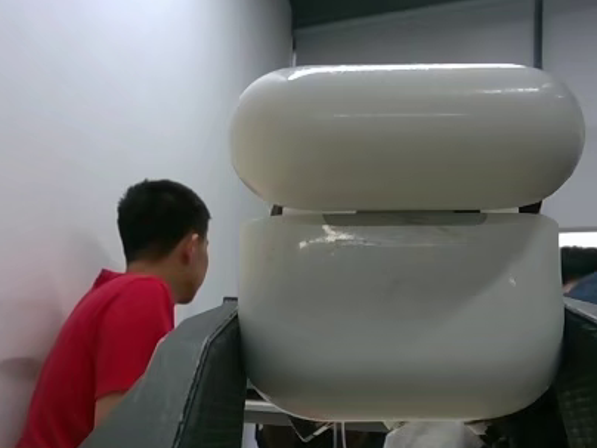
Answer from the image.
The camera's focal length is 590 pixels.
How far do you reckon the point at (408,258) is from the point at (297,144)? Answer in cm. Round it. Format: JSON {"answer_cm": 2}
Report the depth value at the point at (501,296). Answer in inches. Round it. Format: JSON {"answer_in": 3}
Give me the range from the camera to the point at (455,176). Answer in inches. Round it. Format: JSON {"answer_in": 3}
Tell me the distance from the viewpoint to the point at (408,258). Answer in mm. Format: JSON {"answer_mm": 85}
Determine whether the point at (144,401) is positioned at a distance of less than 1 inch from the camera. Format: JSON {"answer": false}
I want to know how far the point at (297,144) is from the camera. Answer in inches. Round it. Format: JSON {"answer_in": 3}
